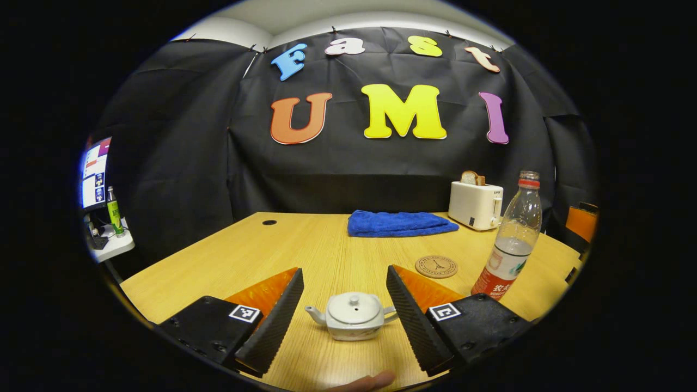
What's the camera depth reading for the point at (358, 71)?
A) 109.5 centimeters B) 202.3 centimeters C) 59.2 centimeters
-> C) 59.2 centimeters
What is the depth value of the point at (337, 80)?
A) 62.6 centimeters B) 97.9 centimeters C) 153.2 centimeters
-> A) 62.6 centimeters
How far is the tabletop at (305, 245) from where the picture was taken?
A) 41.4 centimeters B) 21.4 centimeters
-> A) 41.4 centimeters
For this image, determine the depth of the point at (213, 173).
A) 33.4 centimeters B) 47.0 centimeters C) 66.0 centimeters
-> C) 66.0 centimeters
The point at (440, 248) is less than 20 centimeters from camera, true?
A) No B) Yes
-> A) No
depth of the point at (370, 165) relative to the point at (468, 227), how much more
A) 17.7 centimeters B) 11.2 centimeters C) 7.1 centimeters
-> A) 17.7 centimeters
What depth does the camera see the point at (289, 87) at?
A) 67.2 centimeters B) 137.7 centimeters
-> A) 67.2 centimeters
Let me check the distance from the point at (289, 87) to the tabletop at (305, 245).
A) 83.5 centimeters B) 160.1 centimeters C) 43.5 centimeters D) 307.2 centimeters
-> A) 83.5 centimeters
